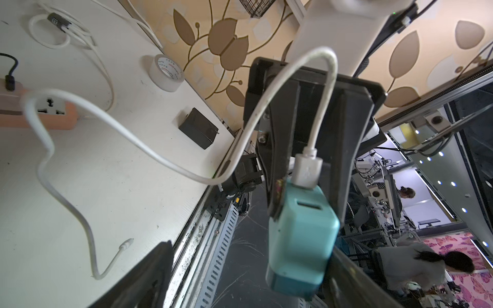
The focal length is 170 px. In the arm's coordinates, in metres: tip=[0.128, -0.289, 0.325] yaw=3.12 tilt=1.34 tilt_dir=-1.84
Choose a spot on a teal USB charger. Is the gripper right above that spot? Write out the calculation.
Teal USB charger: pixel (301, 240)
Where the gripper would land: (246, 250)
Error right in the image ≈ 0.003 m
Error up in the image ≈ -0.002 m
Image right, in the arm's axes = (cos(yaw), sin(yaw)) = (cos(3.12), sin(3.12)) = (-1.000, 0.022)
Image up, in the arm's axes = (-sin(yaw), cos(yaw)) = (-0.022, -1.000)
Move = error right · image right + error up · image up = 0.003 · (-1.000, 0.022) + (-0.002) · (-0.022, -1.000) = (-0.003, 0.002) m
Target = tip + move = (0.128, -0.289) + (-0.003, 0.002) = (0.125, -0.287) m
Distance to move = √((-0.003)² + 0.002²) = 0.004 m
Lined up (within 0.02 m)? 0.004 < 0.02, so yes
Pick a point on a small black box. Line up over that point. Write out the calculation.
Small black box: pixel (198, 127)
Where the gripper would land: (246, 250)
Error right in the image ≈ 0.055 m (as if seen from straight overhead; perspective puts the point's pixel left of the landing spot)
Error up in the image ≈ 0.368 m
Image right, in the arm's axes = (cos(yaw), sin(yaw)) = (cos(3.12), sin(3.12)) = (-1.000, 0.022)
Image up, in the arm's axes = (-sin(yaw), cos(yaw)) = (-0.022, -1.000)
Move = error right · image right + error up · image up = 0.055 · (-1.000, 0.022) + 0.368 · (-0.022, -1.000) = (-0.063, -0.367) m
Target = tip + move = (0.128, -0.289) + (-0.063, -0.367) = (0.065, -0.656) m
Distance to move = √((-0.063)² + (-0.367)²) = 0.372 m
Lined up before moving (within 0.02 m)? 0.372 ≥ 0.02, so no
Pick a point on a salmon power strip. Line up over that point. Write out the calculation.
Salmon power strip: pixel (42, 113)
Where the gripper would land: (246, 250)
Error right in the image ≈ -0.187 m
Error up in the image ≈ 0.200 m
Image right, in the arm's axes = (cos(yaw), sin(yaw)) = (cos(3.12), sin(3.12)) = (-1.000, 0.022)
Image up, in the arm's axes = (-sin(yaw), cos(yaw)) = (-0.022, -1.000)
Move = error right · image right + error up · image up = -0.187 · (-1.000, 0.022) + 0.200 · (-0.022, -1.000) = (0.183, -0.204) m
Target = tip + move = (0.128, -0.289) + (0.183, -0.204) = (0.311, -0.493) m
Distance to move = √(0.183² + (-0.204)²) = 0.274 m
Lined up before moving (within 0.02 m)? 0.274 ≥ 0.02, so no
